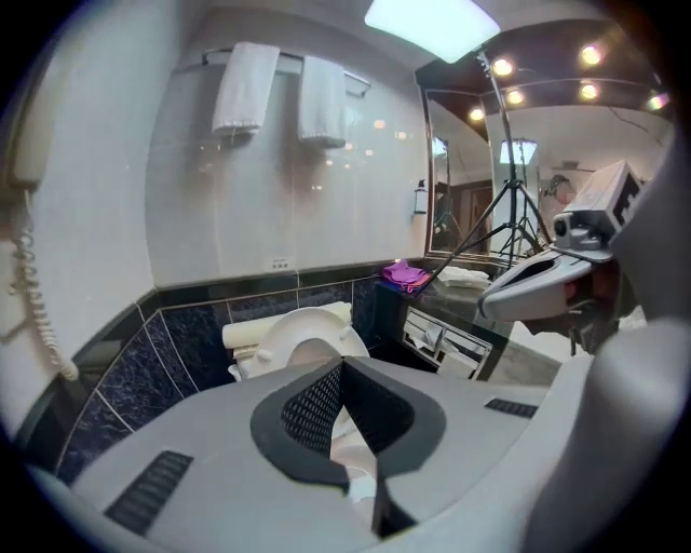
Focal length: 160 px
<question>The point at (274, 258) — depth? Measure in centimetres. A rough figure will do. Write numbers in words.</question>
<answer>forty-nine centimetres</answer>
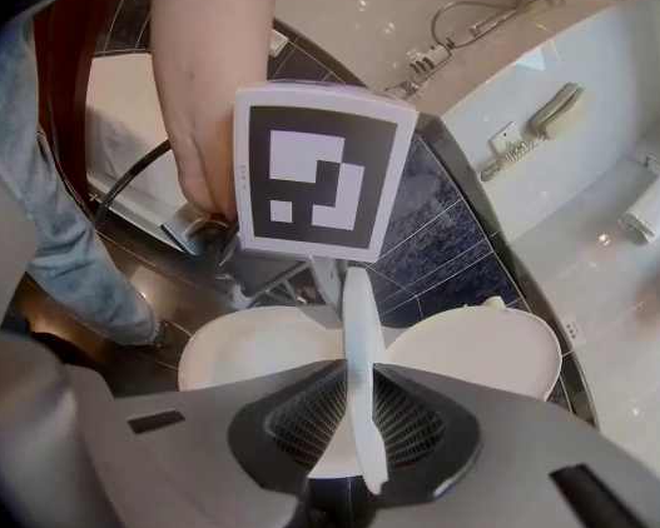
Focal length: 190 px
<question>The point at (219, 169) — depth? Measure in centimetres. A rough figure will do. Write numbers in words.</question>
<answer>eleven centimetres</answer>
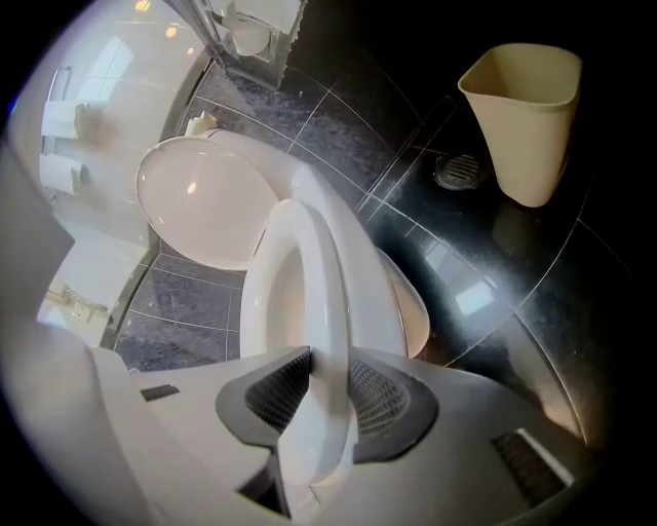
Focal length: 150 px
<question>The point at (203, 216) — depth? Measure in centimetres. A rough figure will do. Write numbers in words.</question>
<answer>thirty-four centimetres</answer>
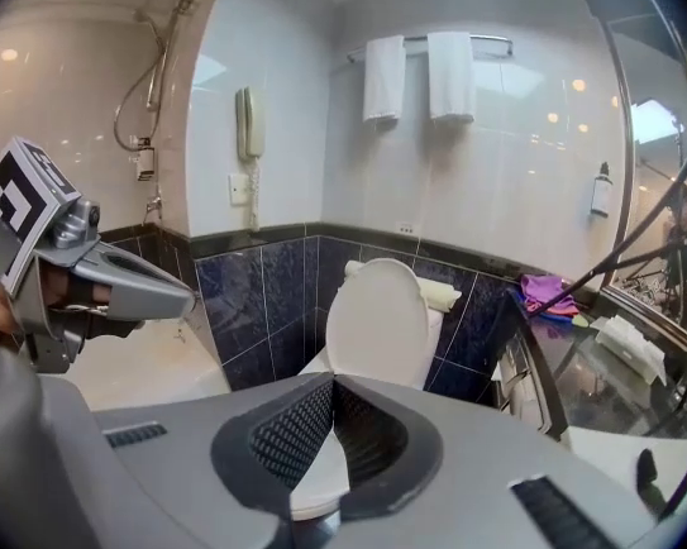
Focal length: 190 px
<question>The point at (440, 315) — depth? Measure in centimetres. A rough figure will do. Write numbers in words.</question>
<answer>sixty-one centimetres</answer>
